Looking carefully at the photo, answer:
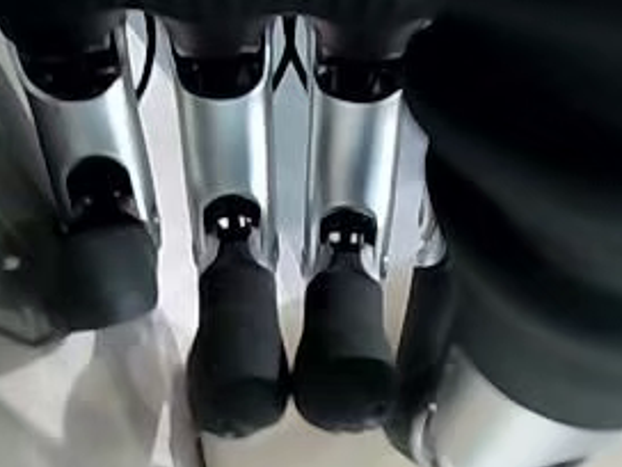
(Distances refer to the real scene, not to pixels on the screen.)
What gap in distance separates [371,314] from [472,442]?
3.6 centimetres

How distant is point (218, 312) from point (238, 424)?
2.2cm

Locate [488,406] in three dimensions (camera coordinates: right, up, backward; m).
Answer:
(0.022, -0.022, -0.089)

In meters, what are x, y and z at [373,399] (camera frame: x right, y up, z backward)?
(0.010, -0.028, -0.117)

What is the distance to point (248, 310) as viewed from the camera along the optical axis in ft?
0.426

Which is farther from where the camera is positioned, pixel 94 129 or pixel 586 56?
pixel 94 129

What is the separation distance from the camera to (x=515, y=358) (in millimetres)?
77

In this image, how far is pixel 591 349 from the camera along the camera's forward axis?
0.069m

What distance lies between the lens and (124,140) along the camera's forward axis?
0.420 ft

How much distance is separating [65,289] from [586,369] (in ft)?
0.290

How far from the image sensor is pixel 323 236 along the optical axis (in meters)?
0.140

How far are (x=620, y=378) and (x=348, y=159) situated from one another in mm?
70

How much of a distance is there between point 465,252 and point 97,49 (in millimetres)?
67

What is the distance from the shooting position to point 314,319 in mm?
129

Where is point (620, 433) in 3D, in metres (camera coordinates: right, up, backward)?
(0.038, -0.025, -0.086)

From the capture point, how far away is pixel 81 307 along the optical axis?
12.5 centimetres

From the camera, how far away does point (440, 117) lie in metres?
0.067

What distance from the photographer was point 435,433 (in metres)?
0.108
